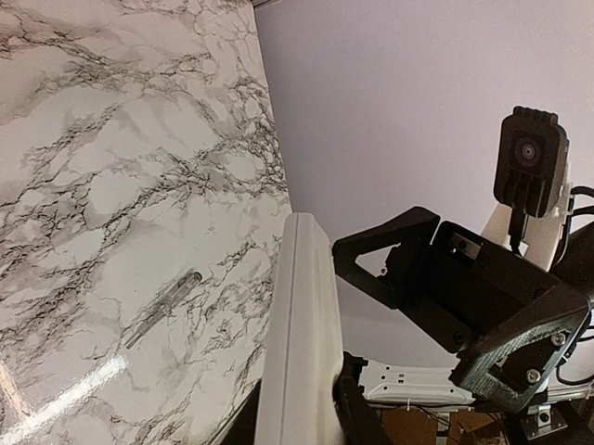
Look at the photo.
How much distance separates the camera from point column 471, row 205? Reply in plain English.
Point column 471, row 205 appears at a camera distance of 54.9 cm.
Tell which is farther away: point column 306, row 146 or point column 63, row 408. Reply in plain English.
In this photo, of point column 306, row 146 and point column 63, row 408, the more distant one is point column 306, row 146.
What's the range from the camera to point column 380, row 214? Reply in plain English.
The range from the camera to point column 380, row 214 is 62.6 cm.
